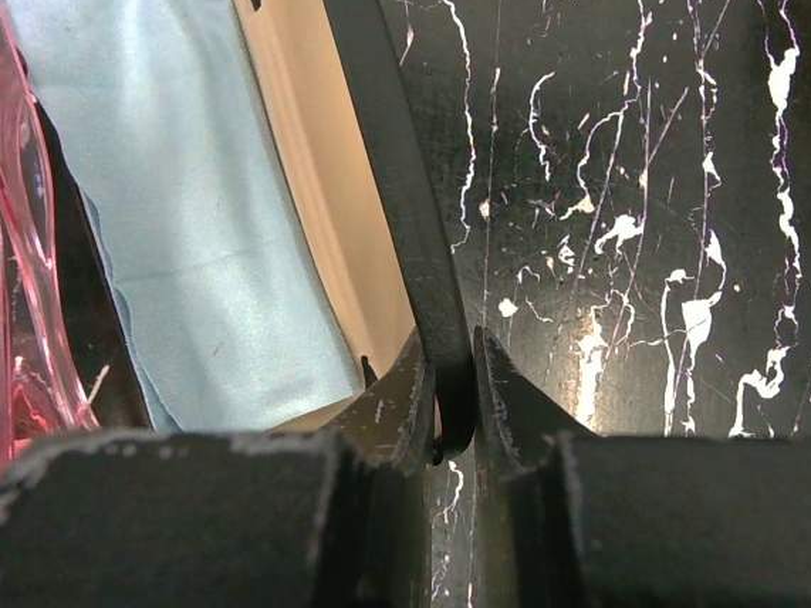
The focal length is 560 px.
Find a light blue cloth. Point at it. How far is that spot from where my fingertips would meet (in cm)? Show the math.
Where the fingertips would meet: at (453, 345), depth ≈ 14.9 cm
Light blue cloth: at (139, 74), depth ≈ 16.4 cm
Ahead = object depth - fingertip depth = 16.4 - 14.9 = 1.5 cm
Right of the fingertips ≈ -9.4 cm
Down from the fingertips ≈ -7.8 cm
Distance = sqrt(ahead^2 + right^2 + down^2) = sqrt(1.5^2 + (-9.4)^2 + (-7.8)^2) = 12.3 cm
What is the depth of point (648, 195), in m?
0.216
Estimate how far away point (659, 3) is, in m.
0.218
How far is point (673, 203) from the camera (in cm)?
21.9
